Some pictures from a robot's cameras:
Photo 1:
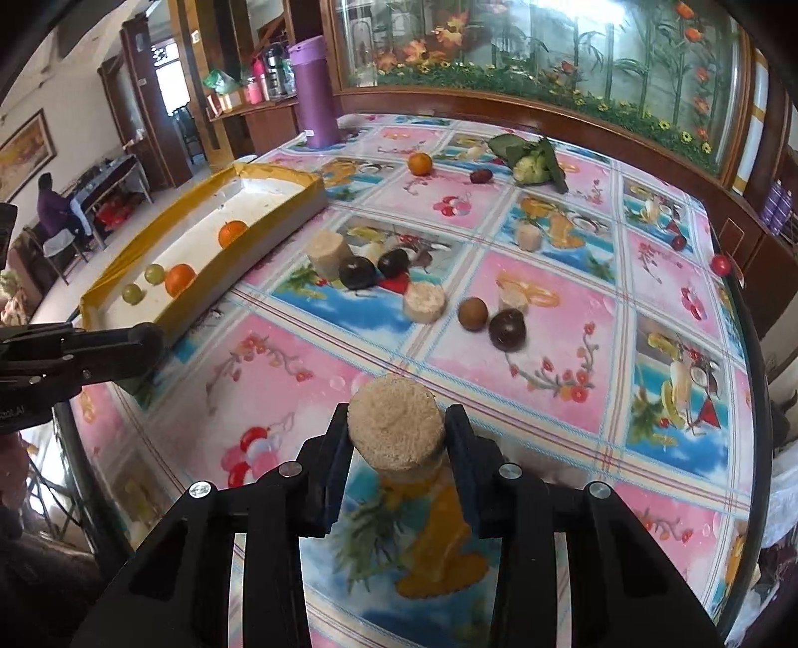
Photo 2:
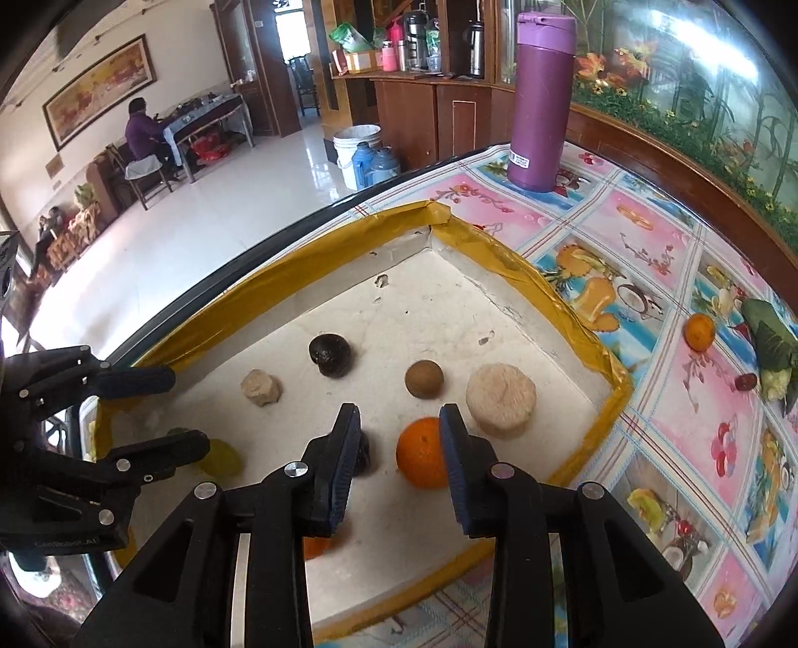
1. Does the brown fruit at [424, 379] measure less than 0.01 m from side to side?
no
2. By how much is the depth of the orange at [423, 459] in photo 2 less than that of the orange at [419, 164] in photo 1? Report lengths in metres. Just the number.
0.215
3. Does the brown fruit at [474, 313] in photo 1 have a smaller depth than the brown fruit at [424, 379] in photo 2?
no
